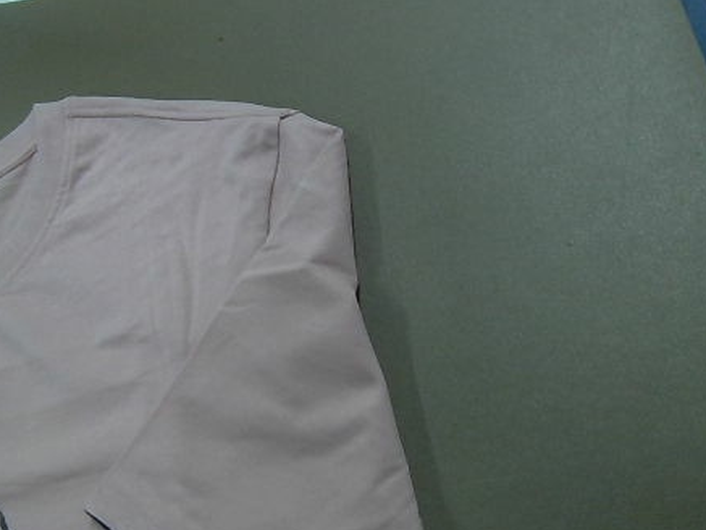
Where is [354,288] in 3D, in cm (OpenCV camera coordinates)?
(0.1, 1.0, 30.7)

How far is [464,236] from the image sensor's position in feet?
0.997

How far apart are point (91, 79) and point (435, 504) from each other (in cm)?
28.9

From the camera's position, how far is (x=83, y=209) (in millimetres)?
376

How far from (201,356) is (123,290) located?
57 millimetres

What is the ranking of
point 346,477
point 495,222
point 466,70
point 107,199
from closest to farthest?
point 346,477
point 495,222
point 466,70
point 107,199

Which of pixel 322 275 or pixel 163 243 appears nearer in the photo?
pixel 322 275

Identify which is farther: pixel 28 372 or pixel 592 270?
pixel 28 372

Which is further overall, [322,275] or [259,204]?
[259,204]

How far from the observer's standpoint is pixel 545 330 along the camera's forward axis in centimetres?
27.9

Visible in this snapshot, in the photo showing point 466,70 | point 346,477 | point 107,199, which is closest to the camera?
point 346,477

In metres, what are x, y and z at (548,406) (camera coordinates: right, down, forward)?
(0.071, 0.051, 0.268)

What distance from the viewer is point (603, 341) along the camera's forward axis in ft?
0.887

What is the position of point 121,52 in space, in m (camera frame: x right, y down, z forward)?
(-0.124, -0.114, 0.409)

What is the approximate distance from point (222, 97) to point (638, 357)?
0.762 feet

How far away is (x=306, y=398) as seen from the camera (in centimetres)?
29.4

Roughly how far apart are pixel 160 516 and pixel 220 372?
6.1 centimetres

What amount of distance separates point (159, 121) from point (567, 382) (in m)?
0.238

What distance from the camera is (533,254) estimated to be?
0.957ft

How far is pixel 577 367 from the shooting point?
10.63 inches

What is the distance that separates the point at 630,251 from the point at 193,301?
18.5 centimetres

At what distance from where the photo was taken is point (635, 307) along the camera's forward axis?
0.271 m

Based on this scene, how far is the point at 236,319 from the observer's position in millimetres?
319
